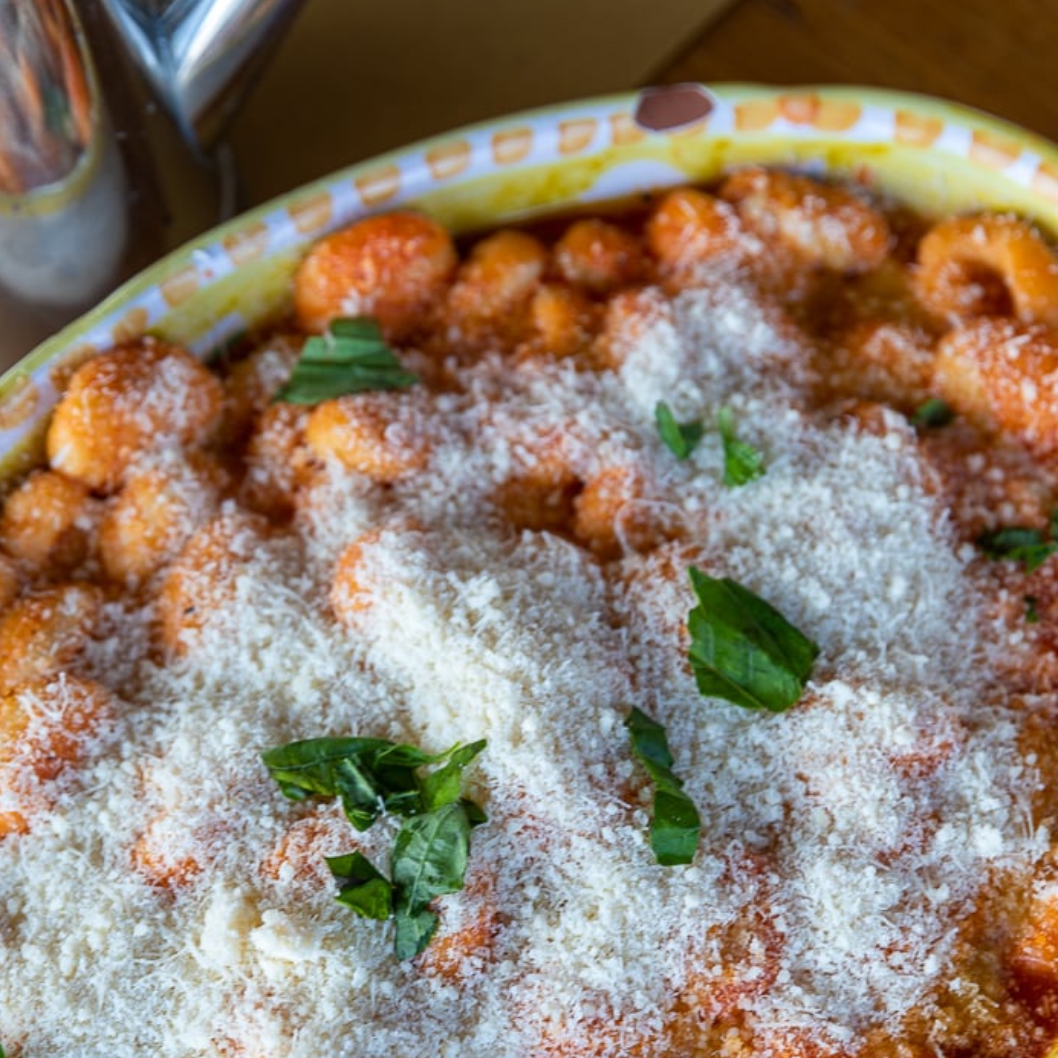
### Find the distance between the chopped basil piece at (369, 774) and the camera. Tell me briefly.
That's 54 cm.

